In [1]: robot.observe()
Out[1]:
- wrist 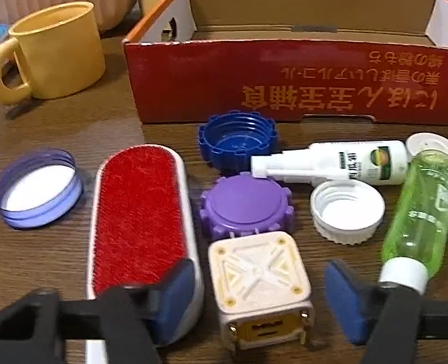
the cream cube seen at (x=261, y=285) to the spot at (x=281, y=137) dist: 0.16 m.
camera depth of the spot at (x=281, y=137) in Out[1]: 0.29 m.
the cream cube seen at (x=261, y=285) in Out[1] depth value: 0.16 m.
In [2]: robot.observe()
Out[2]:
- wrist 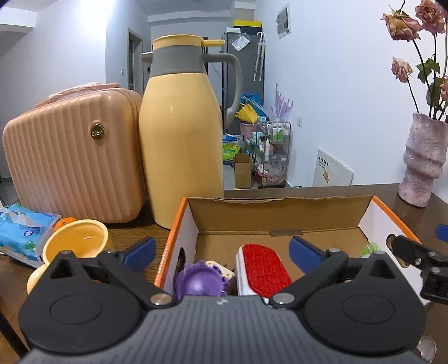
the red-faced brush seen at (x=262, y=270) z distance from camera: 0.20 m.
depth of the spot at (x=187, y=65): 0.27 m.
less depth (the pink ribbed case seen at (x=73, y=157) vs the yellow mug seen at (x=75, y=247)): The yellow mug.
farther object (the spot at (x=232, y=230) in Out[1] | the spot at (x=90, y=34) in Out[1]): The spot at (x=90, y=34) in Out[1].
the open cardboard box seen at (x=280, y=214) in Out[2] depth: 0.32 m.
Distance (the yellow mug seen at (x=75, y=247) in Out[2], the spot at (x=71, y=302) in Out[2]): 0.24 m.
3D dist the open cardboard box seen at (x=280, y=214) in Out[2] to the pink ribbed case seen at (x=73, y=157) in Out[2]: 0.35 m.
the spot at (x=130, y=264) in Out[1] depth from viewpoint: 0.18 m.
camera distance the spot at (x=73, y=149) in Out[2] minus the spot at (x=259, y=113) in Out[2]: -1.99 m.
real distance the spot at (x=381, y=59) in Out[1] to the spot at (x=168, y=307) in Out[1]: 0.24 m.
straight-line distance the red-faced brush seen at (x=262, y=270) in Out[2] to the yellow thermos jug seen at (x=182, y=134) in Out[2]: 0.21 m.
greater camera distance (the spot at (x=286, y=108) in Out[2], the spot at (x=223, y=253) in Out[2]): The spot at (x=286, y=108) in Out[2].
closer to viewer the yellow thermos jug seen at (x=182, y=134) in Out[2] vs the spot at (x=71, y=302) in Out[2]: The spot at (x=71, y=302) in Out[2].
